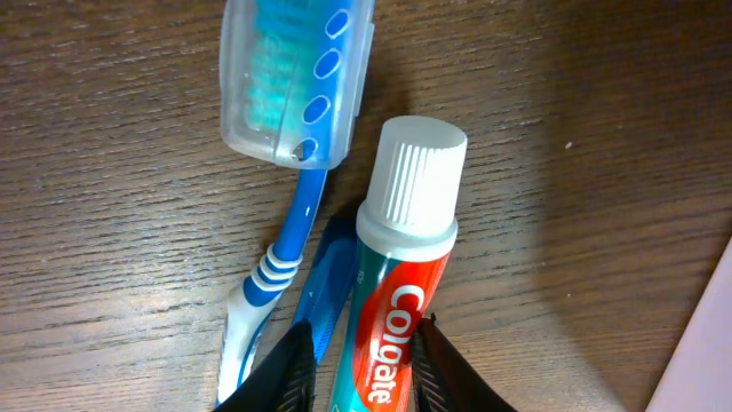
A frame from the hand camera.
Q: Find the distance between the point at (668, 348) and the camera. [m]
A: 0.125 m
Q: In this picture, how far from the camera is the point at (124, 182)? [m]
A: 0.087 m
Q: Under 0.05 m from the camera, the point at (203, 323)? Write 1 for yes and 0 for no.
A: 0
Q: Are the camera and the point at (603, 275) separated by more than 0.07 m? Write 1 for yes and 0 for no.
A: 1
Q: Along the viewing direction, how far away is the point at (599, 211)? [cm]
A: 9.6 cm
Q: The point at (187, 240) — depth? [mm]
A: 96 mm
